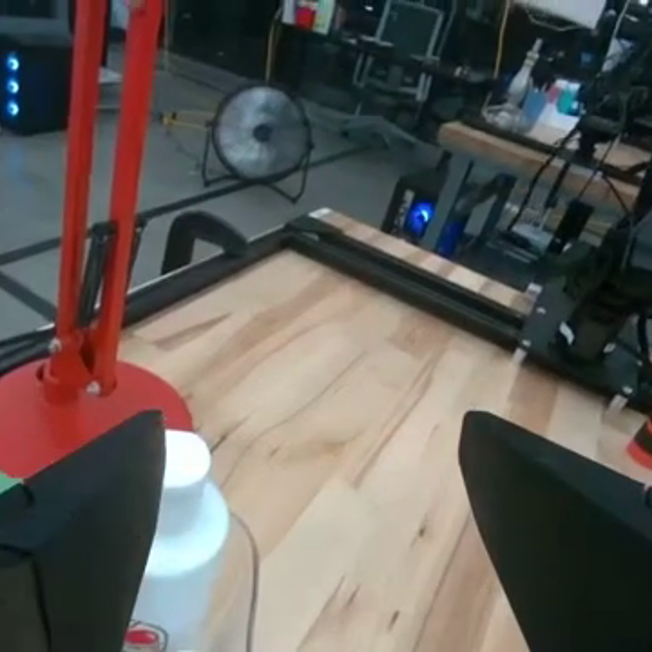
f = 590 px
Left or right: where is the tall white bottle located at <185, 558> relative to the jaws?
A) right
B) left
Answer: B)
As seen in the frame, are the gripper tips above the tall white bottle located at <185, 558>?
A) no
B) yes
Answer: B)
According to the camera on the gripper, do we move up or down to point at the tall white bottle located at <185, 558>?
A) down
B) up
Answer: A)
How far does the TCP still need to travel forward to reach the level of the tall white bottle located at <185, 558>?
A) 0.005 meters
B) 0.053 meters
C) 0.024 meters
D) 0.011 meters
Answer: B)
